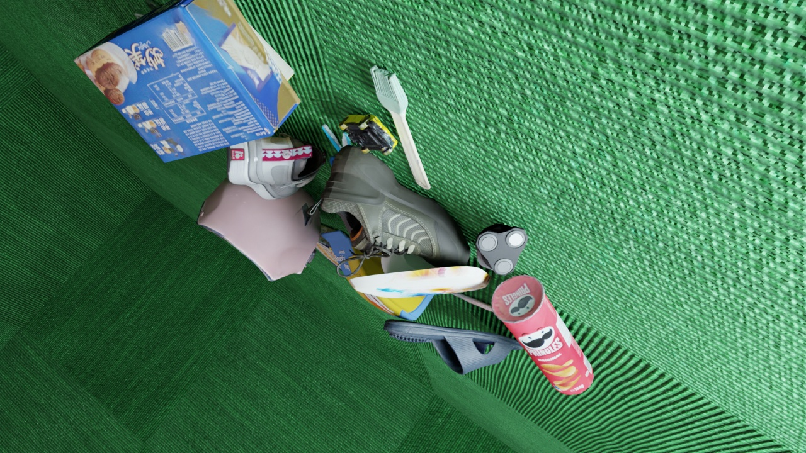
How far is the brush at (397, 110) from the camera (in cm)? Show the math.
Opposite edges: (373, 66), (430, 189)
Physical span across the line of sight ≈ 15.2 cm
Span in pixels = √((430 - 373)² + (189 - 66)²) = 136 px
Focal length ≈ 580 px
Depth = focal length · physical span / span in pixels = 580 · 15.2 / 136 = 64.8 cm
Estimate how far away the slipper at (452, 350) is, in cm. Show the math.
Opposite edges: (383, 327), (521, 347)
Physical span across the line of sight ≈ 25.2 cm
Span in pixels = √((521 - 383)² + (347 - 327)²) = 139 px
Depth = focal length · physical span / span in pixels = 580 · 25.2 / 139 = 105.2 cm
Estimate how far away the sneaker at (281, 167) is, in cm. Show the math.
Opposite edges: (227, 160), (324, 160)
Physical span across the line of sight ≈ 15.4 cm
Span in pixels = 324 - 227 = 97 px
Depth = focal length · physical span / span in pixels = 580 · 15.4 / 97 = 92.1 cm
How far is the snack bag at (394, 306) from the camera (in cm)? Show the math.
Opposite edges: (322, 232), (421, 313)
Physical span across the line of sight ≈ 23.3 cm
Span in pixels = √((421 - 322)² + (313 - 232)²) = 128 px
Depth = focal length · physical span / span in pixels = 580 · 23.3 / 128 = 105.6 cm
